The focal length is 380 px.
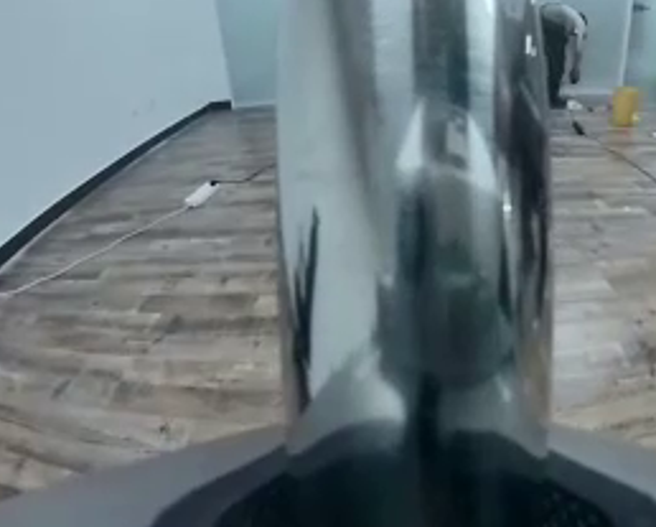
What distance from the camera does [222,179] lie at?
231.0cm

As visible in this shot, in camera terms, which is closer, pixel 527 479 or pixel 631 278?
pixel 527 479

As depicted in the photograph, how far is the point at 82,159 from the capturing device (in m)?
2.39

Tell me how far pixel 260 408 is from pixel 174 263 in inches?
33.71

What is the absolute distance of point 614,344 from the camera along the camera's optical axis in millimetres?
926

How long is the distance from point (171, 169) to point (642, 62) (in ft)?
15.71

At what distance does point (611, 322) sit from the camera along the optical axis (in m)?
0.99

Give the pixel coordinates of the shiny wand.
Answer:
[408, 77]

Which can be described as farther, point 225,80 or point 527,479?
point 225,80

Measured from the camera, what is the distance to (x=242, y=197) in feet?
6.72

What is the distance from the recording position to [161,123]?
320.3 centimetres

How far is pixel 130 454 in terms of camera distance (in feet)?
3.03

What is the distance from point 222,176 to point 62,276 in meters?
1.08

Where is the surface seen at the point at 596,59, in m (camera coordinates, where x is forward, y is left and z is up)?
(3.117, -2.819, 2.172)

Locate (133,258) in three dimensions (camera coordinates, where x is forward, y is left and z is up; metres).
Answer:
(1.696, 0.879, 0.012)

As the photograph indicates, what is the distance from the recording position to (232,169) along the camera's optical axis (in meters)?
2.42

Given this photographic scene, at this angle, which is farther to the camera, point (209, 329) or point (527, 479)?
point (209, 329)

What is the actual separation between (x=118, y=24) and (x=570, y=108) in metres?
3.84
